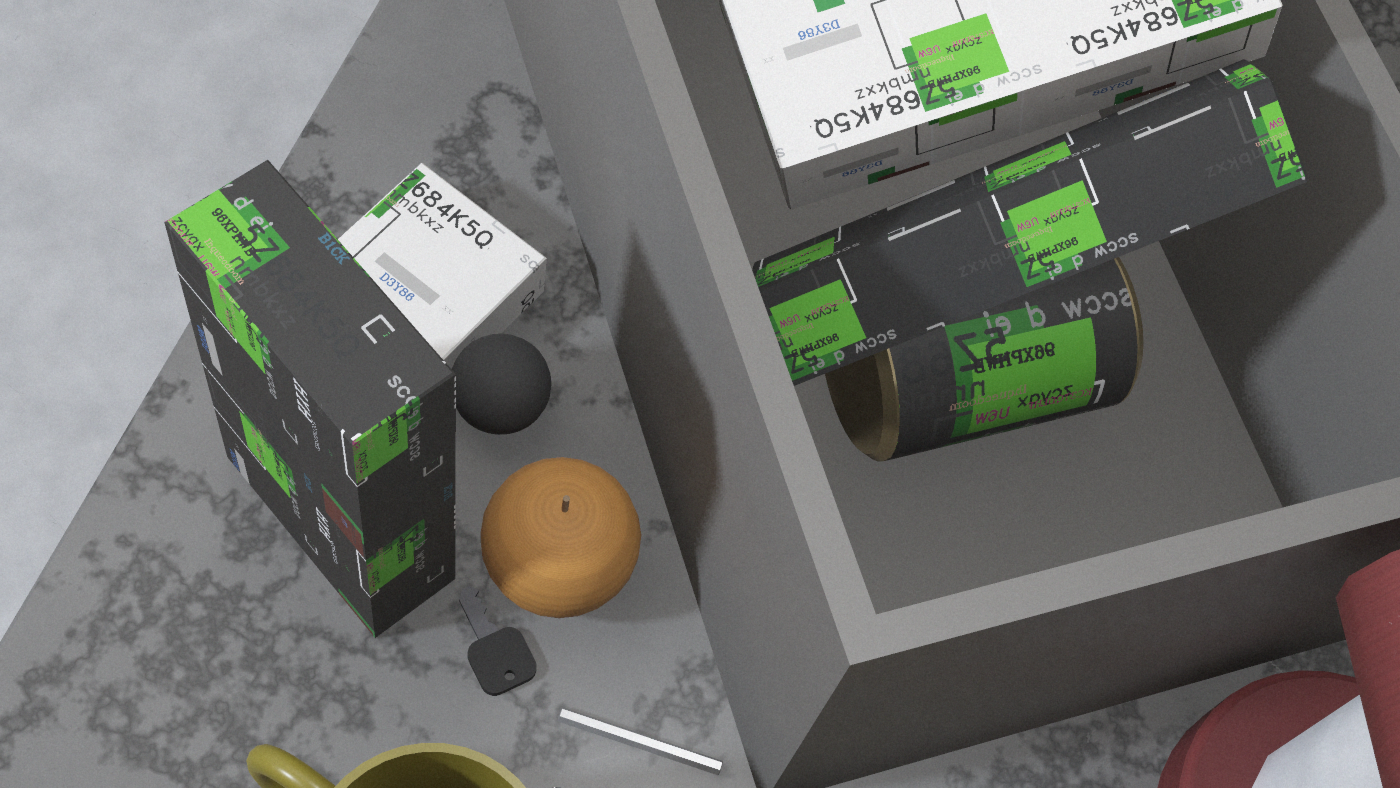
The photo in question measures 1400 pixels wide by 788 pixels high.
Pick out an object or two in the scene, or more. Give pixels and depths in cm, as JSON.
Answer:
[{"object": "can", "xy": [997, 368], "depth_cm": 69.9}]

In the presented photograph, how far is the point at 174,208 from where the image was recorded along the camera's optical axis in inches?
71.28

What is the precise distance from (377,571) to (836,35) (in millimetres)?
244

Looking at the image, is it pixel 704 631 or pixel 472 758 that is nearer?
pixel 472 758

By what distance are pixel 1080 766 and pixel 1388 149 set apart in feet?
0.834

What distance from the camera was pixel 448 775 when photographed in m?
0.623

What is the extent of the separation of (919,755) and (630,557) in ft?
0.431

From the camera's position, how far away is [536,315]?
76.2 cm

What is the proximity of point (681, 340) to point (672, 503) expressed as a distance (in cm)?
9.6

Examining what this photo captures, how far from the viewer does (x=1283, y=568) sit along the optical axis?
590mm

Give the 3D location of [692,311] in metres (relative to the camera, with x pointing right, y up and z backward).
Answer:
(-0.003, 0.028, -0.620)

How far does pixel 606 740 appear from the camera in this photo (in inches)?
27.05

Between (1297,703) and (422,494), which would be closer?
(422,494)

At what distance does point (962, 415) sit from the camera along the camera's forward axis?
0.703m

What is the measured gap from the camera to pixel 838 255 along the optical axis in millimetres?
645

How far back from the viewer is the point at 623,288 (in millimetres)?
719

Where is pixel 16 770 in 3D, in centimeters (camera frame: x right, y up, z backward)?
(-24.4, -13.4, -65.7)

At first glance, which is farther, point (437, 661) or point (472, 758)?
point (437, 661)
